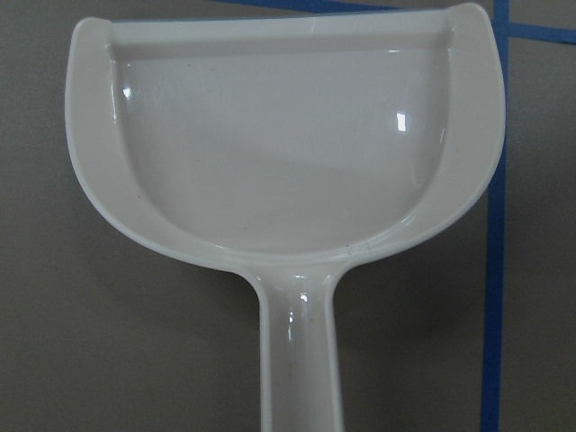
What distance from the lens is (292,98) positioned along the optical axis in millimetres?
253

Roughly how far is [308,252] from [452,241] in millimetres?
89

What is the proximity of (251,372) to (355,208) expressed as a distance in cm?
10.9

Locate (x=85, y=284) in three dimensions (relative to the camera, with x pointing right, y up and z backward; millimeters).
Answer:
(-117, -39, -243)

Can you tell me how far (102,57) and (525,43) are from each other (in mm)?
270

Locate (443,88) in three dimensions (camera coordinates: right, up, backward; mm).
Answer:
(94, 79, -253)

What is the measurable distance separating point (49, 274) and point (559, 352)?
29.9 centimetres

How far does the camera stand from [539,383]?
0.237 metres

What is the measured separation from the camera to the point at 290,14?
10.80 inches

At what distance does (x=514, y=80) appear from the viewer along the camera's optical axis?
0.885ft

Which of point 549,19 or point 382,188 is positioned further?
point 549,19

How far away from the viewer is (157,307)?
0.789 feet

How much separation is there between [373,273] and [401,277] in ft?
0.056

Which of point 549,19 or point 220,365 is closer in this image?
point 220,365

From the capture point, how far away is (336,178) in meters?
0.244

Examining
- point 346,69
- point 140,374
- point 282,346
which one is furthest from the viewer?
point 346,69

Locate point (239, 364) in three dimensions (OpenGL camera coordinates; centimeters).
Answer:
(-2.7, -8.2, -23.5)

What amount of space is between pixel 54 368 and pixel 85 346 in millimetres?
21

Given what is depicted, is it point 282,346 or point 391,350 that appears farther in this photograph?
point 391,350

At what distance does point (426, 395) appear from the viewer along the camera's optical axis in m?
0.235

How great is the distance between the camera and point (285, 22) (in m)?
0.258

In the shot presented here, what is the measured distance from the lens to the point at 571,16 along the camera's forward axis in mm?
278

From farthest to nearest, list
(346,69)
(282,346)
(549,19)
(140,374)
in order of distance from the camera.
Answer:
(549,19)
(346,69)
(140,374)
(282,346)
